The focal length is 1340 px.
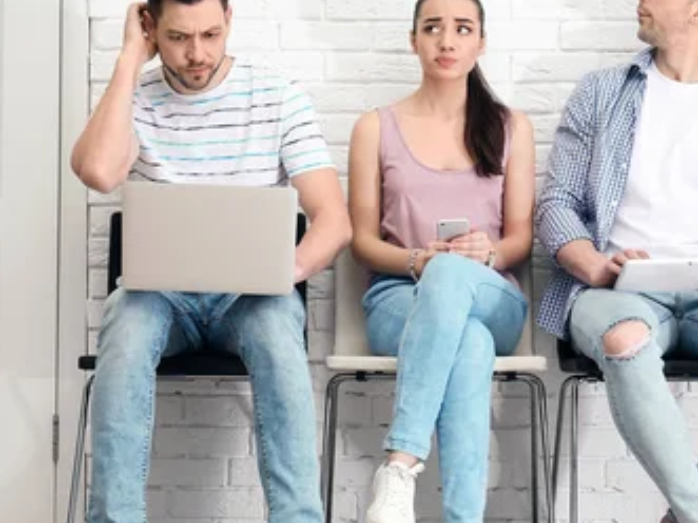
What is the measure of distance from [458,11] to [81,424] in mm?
1212

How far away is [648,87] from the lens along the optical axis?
2.96 meters

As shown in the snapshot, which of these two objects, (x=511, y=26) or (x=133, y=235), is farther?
(x=511, y=26)

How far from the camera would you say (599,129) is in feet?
9.65

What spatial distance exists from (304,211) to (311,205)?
0.10 m

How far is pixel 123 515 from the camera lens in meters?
2.51

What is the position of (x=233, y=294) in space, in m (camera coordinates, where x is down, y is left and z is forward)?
(0.06, 0.23, 2.67)

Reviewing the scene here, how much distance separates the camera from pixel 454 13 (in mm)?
2947

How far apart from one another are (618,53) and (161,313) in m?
1.29

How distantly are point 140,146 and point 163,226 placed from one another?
1.45 ft

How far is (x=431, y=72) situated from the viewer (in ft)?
9.87

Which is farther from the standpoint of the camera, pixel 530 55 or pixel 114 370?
pixel 530 55

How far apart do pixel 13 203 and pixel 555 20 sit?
135cm

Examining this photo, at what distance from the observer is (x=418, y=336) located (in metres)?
2.56

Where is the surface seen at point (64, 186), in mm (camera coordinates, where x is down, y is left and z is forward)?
(-177, 670, 3182)

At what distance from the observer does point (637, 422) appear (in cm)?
254

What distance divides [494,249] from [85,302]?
98 centimetres

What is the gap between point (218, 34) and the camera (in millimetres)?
2770

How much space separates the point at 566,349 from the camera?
9.39ft

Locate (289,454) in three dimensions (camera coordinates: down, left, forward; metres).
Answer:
(0.36, 0.11, 2.53)
